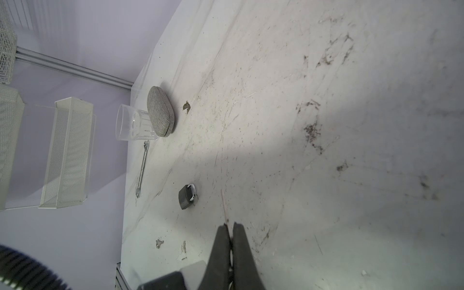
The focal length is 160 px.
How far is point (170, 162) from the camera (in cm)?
36.9
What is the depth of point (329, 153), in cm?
13.8
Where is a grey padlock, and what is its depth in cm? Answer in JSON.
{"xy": [186, 196], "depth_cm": 27.9}
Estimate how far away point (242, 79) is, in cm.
22.2
